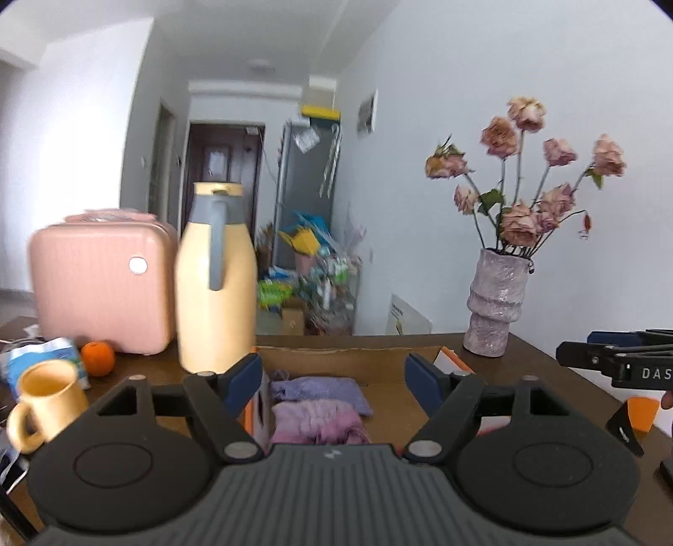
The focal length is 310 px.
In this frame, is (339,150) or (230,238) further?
(339,150)

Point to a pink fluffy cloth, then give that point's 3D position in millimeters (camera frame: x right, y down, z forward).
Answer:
(318, 422), at (-20, 168, 348)

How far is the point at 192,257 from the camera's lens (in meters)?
0.42

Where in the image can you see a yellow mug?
[46, 399]

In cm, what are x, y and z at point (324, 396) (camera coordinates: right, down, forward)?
(-1.3, 15.6, 40.8)

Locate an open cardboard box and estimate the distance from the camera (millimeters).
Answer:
(349, 355), 492 millimeters

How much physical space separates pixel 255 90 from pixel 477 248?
157.23 inches

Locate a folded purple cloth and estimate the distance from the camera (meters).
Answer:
(320, 387), 0.422 meters

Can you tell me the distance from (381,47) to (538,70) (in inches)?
65.50

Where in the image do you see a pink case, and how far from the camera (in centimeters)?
[101,286], 41.6 centimeters

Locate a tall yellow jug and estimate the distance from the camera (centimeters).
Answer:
(215, 282), 41.5 centimeters

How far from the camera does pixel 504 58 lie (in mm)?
749

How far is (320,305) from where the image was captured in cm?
223.3

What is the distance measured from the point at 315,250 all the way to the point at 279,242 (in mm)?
602

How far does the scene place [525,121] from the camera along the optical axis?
426 millimetres

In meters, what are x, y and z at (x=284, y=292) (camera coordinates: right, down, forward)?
(-0.435, 0.092, 2.714)

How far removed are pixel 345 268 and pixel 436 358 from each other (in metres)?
1.57

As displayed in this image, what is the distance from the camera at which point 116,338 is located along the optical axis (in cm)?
44.7

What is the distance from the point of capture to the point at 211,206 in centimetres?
39.2

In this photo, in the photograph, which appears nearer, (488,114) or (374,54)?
(488,114)

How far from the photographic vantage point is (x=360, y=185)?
2.25 m

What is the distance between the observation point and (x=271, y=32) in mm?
2211

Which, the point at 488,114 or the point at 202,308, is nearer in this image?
the point at 202,308
